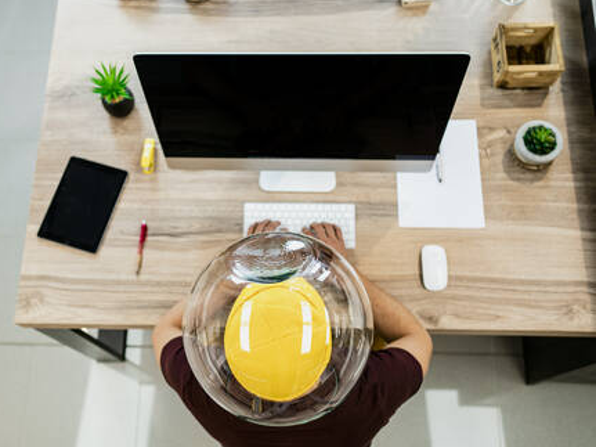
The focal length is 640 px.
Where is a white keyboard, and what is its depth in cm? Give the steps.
Position in the image: (303, 216)
Edge pixels: (244, 211), (354, 220)
Span in the image = √((354 − 244)² + (220 − 211)²) = 110 px
Real span ≈ 28.4 cm
Depth = focal length × real span ÷ span in the image = 640 × 28.4 ÷ 110 = 165.2 cm
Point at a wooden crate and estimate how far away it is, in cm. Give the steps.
Position in the image: (526, 56)
Edge pixels: (492, 60), (562, 50)
Span in the image = √((562 − 492)² + (60 − 50)²) = 71 px
Real span ≈ 17.8 cm
Depth = focal length × real span ÷ span in the image = 640 × 17.8 ÷ 71 = 160.5 cm
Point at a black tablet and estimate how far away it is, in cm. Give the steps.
Position in the image: (82, 204)
Edge pixels: (61, 242), (104, 165)
Span in the image = √((104 − 61)² + (242 − 165)²) = 88 px
Real span ≈ 23.0 cm
Depth = focal length × real span ÷ span in the image = 640 × 23.0 ÷ 88 = 167.3 cm
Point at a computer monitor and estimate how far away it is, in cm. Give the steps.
Position in the image: (303, 108)
Edge pixels: (151, 111), (452, 105)
Span in the image = √((452 − 151)² + (111 − 105)²) = 301 px
Real span ≈ 67.8 cm
Depth = focal length × real span ÷ span in the image = 640 × 67.8 ÷ 301 = 144.2 cm
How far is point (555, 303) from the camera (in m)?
1.55
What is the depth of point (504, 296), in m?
1.56
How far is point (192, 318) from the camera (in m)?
1.25
